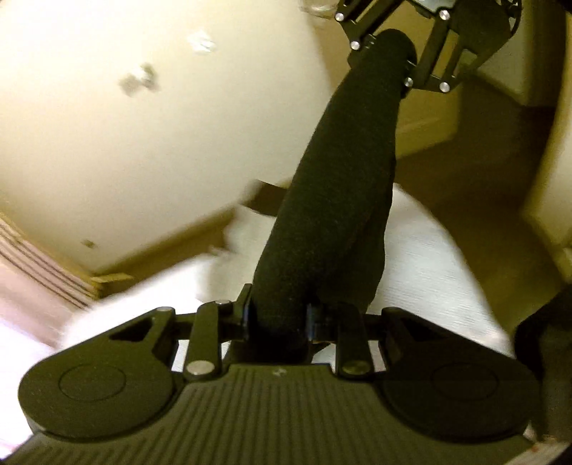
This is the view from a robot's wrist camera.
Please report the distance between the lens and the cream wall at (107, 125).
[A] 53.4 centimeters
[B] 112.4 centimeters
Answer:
[B] 112.4 centimeters
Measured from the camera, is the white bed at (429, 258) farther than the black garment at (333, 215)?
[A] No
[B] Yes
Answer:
[B] Yes
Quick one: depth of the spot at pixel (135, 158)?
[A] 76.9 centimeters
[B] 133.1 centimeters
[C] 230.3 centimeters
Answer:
[B] 133.1 centimeters
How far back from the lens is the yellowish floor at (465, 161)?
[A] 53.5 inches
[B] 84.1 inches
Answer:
[A] 53.5 inches
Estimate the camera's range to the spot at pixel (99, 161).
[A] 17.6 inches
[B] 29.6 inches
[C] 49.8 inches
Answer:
[C] 49.8 inches
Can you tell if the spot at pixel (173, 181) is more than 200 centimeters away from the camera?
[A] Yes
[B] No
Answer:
[B] No
